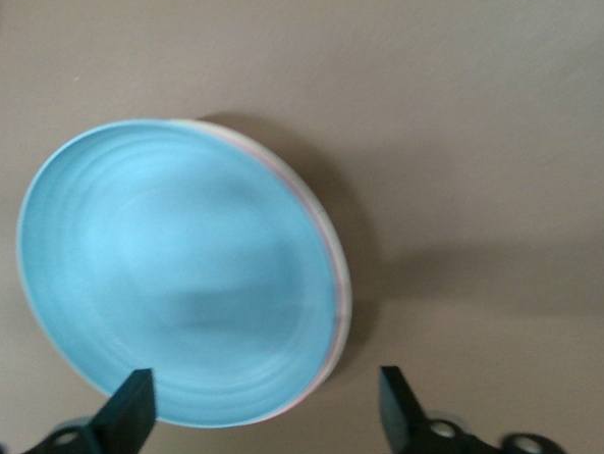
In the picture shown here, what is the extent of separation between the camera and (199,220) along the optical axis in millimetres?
236

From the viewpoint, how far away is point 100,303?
0.27 meters

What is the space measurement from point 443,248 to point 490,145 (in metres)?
0.06

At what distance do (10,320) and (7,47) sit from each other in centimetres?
22.7

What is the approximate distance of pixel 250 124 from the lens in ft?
0.75

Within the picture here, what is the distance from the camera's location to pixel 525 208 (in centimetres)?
20.0

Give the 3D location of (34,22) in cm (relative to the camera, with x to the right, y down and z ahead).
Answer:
(-17.7, -13.5, 25.7)

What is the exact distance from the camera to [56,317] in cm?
26.4

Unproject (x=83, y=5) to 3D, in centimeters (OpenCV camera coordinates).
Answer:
(-13.7, -13.8, 24.2)

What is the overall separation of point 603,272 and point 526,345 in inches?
2.16

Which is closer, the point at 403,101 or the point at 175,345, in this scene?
the point at 403,101

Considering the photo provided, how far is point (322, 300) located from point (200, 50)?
16.0 cm

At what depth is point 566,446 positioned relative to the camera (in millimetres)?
229

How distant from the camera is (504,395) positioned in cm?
23.2

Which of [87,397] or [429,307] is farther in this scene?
[87,397]

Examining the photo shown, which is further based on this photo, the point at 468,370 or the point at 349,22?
the point at 468,370

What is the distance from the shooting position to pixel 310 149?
0.735 ft

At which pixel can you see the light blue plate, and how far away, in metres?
[176,274], 0.251 metres

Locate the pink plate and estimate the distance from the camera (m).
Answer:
(343,301), 0.215 m
